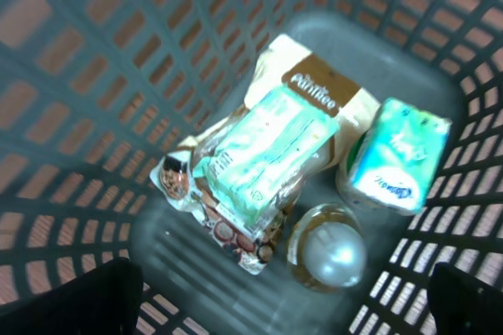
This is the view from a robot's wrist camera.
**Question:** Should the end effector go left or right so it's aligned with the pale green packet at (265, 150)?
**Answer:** left

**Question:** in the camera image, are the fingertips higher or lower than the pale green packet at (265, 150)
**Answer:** lower

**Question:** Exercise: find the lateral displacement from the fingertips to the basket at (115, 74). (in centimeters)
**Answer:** left: 10.5

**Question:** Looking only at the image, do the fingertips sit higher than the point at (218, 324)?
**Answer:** yes

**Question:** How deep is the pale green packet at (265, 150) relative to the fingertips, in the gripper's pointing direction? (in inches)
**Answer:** 7.3

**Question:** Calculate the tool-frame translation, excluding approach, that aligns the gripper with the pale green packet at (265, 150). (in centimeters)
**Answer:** left: 1.5, down: 3.5

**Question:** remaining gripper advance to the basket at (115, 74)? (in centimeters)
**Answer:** 12.7

